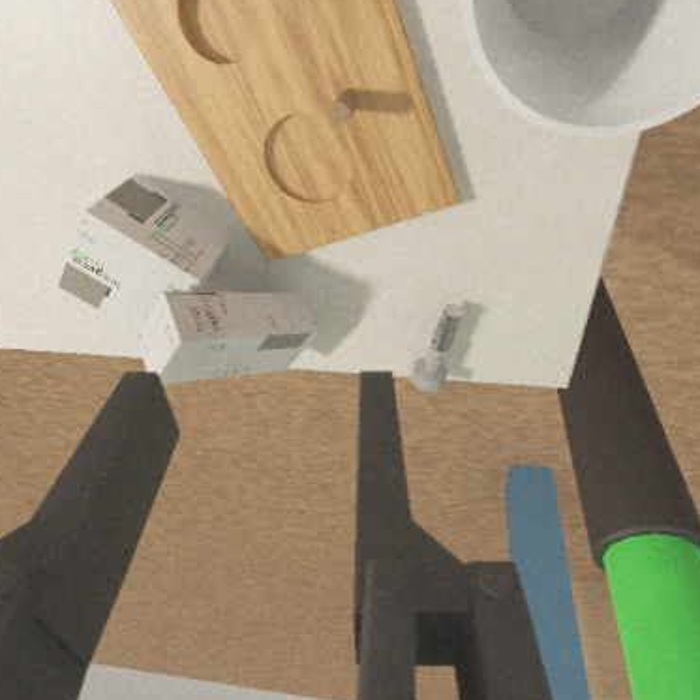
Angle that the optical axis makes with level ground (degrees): 47
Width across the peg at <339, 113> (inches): 0.4
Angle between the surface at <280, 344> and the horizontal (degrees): 43
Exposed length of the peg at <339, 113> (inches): 0.9
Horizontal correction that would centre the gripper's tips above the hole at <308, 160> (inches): 1.2
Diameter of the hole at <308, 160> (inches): 1.8
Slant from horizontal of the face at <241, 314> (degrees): 90
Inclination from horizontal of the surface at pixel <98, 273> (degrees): 0
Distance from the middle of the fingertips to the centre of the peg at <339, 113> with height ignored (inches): 1.0
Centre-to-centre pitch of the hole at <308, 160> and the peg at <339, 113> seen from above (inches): 1.5
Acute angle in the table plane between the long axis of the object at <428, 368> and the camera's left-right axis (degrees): 80
